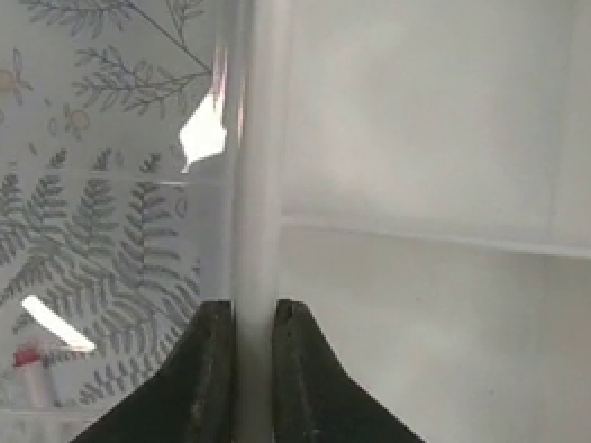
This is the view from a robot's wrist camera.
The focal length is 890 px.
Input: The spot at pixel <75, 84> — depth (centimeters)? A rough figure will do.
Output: 35
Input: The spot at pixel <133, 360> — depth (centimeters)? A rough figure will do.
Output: 36
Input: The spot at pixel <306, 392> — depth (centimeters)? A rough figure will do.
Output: 10
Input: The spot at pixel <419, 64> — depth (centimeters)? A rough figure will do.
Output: 25
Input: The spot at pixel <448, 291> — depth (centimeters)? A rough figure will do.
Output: 25
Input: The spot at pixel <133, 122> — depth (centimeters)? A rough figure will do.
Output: 36
